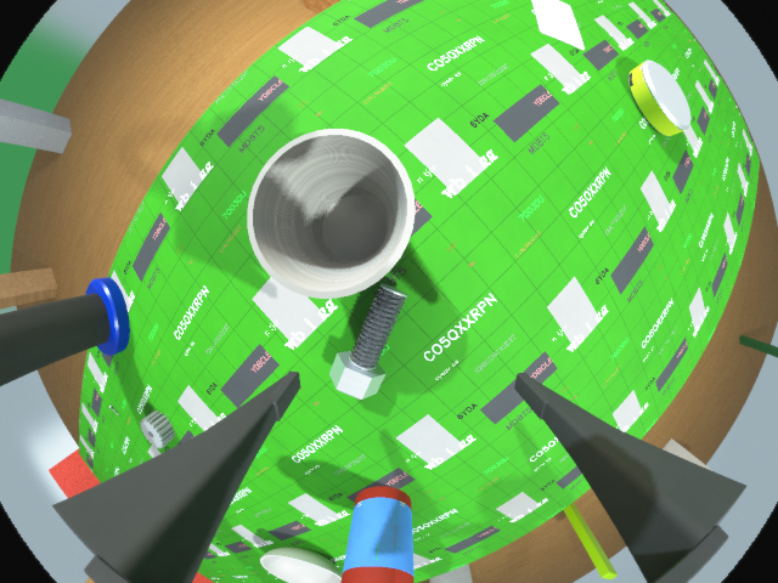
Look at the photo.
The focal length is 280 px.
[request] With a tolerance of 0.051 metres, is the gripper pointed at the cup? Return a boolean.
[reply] False
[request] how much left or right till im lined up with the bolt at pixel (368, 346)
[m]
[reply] 0.023 metres left
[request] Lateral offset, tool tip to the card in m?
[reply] 0.153 metres right
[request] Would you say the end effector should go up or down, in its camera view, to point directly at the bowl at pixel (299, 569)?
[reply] Down
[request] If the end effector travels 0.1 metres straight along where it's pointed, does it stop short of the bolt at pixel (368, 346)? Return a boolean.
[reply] False
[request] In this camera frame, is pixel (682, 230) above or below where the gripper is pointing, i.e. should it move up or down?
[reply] Up
